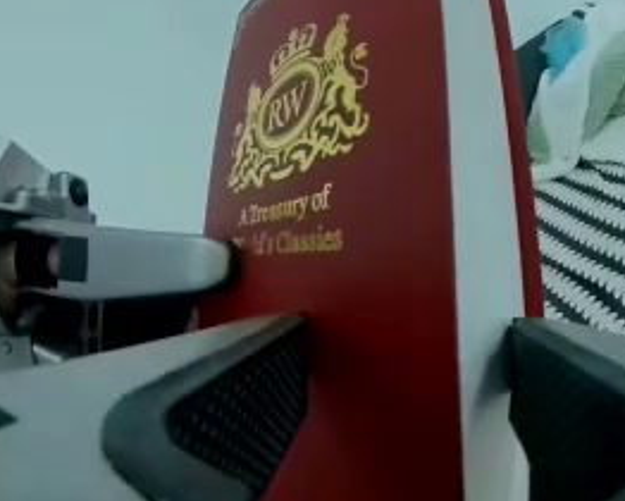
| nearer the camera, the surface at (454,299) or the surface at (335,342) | surface at (454,299) |
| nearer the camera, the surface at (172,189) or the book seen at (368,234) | book seen at (368,234) |
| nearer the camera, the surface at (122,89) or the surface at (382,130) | surface at (382,130) |
